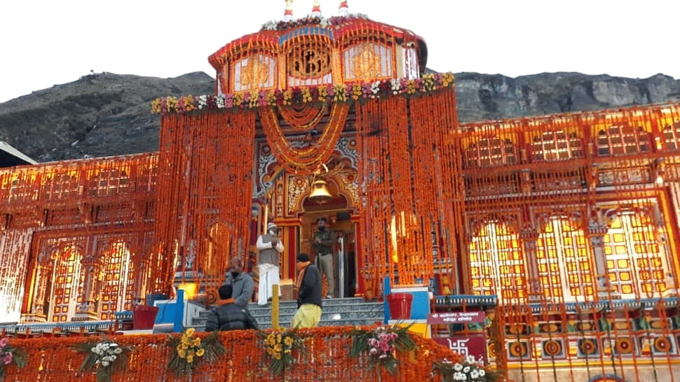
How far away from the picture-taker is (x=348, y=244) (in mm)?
15312

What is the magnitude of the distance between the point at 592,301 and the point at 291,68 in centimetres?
870

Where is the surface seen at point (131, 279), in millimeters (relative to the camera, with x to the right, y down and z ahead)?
(-5560, 2355, 15117)

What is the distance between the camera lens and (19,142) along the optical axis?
93.9 ft

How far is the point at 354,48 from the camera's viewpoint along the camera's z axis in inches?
548

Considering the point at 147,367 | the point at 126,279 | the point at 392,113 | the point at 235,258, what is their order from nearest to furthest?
1. the point at 147,367
2. the point at 235,258
3. the point at 392,113
4. the point at 126,279

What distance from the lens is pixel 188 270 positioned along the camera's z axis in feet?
40.3

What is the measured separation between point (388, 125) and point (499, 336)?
5025 millimetres

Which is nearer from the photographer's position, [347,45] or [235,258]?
[235,258]

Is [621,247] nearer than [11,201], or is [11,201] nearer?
[621,247]

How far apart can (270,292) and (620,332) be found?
7319mm

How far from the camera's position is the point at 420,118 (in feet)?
41.0

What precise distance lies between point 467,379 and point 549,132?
333 inches

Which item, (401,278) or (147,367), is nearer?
(147,367)

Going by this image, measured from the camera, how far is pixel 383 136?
1257 centimetres

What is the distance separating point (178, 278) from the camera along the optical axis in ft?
39.9

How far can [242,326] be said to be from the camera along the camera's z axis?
24.6 feet

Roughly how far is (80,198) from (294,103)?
667cm

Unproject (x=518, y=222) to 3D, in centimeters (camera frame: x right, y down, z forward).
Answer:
(415, 73, 1320)

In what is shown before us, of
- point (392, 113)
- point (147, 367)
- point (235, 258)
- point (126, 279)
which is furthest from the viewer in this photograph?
point (126, 279)

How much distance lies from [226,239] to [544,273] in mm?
7172

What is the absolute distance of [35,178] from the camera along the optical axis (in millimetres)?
15625

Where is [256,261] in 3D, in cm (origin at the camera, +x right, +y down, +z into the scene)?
(-199, 168, 1357)
